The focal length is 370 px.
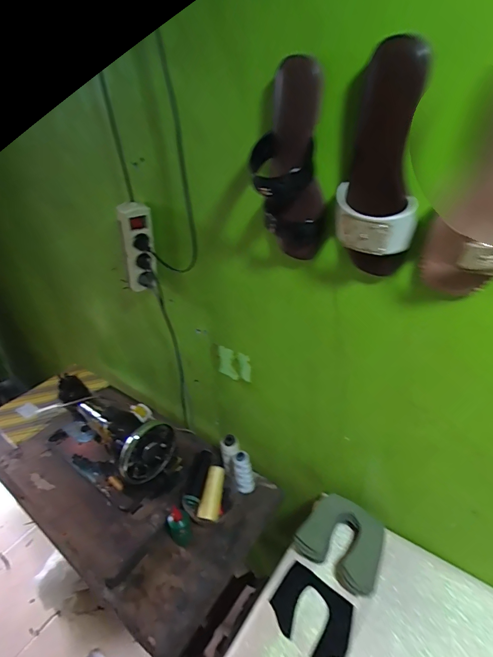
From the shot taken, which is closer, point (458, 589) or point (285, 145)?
point (285, 145)

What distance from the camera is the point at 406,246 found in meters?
0.431

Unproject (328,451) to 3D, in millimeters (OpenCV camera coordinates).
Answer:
(174, 261, 780)

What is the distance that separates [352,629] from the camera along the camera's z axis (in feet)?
2.093

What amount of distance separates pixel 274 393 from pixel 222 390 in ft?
0.514

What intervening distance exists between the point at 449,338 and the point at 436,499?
0.348 metres

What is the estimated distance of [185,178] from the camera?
1.769ft

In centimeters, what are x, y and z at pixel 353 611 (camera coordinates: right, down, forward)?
(19.1, 50.7, 66.0)

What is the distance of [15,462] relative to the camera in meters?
0.947

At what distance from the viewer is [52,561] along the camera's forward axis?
127.4 cm

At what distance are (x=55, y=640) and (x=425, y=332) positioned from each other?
5.133 ft

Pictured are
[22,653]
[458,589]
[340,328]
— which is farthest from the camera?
[22,653]

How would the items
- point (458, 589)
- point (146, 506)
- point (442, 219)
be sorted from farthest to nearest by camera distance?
point (146, 506), point (458, 589), point (442, 219)

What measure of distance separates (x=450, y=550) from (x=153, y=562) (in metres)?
0.581

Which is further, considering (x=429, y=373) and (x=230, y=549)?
(x=230, y=549)

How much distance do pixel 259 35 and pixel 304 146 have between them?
170mm

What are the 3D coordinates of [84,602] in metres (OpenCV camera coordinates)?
(-0.574, 0.969, 1.305)

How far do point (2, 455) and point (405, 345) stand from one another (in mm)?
1028

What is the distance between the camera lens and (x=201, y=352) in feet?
2.859

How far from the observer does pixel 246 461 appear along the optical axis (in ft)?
2.714

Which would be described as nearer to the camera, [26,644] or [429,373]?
[429,373]

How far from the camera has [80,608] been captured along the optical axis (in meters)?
1.303

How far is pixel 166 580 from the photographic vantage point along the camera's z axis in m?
0.725
